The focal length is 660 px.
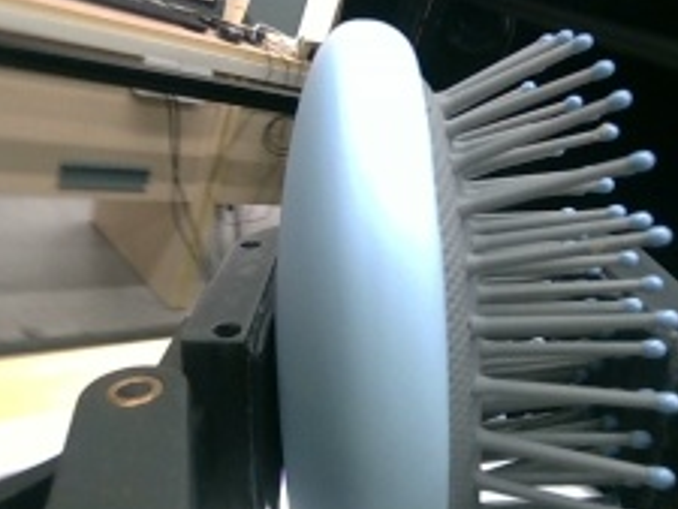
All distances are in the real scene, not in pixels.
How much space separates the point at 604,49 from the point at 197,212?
3.407ft

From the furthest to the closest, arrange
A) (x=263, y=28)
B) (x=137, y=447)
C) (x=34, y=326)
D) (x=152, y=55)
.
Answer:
(x=263, y=28) > (x=34, y=326) > (x=152, y=55) > (x=137, y=447)

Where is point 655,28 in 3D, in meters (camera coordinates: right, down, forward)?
(0.580, -0.414, 1.164)

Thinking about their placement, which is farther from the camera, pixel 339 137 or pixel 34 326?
pixel 34 326

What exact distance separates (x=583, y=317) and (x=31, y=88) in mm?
1449

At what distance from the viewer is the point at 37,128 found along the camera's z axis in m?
1.383

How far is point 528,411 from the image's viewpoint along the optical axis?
8.2cm

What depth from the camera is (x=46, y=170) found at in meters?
1.443

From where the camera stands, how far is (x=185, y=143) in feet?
5.224

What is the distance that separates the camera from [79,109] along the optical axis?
1410 mm

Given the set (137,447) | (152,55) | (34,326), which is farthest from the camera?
(34,326)

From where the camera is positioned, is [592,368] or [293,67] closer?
[592,368]

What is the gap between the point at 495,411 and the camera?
0.081 metres

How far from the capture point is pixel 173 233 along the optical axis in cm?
176.7

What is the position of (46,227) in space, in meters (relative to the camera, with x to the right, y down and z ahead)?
(-0.894, -0.084, 2.032)

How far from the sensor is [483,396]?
7.9 cm

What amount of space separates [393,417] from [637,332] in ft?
0.118

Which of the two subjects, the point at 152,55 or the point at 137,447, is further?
the point at 152,55

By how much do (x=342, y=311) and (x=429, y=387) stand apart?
0.012 metres

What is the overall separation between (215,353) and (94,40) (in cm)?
141.2

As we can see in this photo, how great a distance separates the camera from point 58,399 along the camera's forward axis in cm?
47.3

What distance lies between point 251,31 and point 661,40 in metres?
1.031

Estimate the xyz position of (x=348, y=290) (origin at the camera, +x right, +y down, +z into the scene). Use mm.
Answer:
(1, 4, 70)
